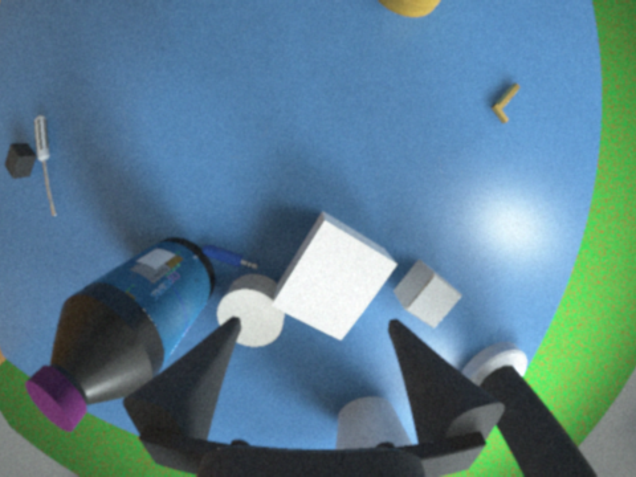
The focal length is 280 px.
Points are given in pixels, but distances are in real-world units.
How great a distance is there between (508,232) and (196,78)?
30.0 cm

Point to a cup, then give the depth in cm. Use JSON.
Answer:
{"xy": [370, 424], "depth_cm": 22.2}

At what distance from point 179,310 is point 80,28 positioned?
30.6cm

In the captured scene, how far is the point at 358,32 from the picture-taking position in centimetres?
17.7

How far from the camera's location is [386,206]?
21.3cm

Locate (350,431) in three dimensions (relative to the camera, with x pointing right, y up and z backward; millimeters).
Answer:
(31, -183, -224)

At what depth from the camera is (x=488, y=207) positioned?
215 mm

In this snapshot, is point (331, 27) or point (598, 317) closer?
point (331, 27)

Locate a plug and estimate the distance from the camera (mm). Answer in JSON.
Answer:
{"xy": [227, 256], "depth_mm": 211}

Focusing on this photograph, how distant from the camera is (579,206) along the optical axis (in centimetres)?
21.6

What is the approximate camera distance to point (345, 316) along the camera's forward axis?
0.643 ft

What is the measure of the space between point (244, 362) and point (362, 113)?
24.4 centimetres

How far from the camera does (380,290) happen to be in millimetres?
232

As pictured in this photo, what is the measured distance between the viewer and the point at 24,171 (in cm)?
18.0

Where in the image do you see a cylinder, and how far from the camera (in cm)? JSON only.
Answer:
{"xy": [253, 309], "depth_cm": 20.1}

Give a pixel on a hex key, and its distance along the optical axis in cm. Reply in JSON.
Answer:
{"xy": [504, 102], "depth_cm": 18.4}

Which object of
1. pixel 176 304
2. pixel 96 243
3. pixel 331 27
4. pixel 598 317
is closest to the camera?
pixel 176 304

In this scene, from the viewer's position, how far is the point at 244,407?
0.267m

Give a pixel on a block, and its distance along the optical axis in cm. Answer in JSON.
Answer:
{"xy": [333, 277], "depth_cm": 18.8}

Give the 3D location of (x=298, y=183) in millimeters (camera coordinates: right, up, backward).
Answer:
(-14, 41, -208)

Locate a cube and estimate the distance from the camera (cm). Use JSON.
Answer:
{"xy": [425, 294], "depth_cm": 19.6}

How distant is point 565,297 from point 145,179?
6.644ft

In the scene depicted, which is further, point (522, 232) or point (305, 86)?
point (522, 232)
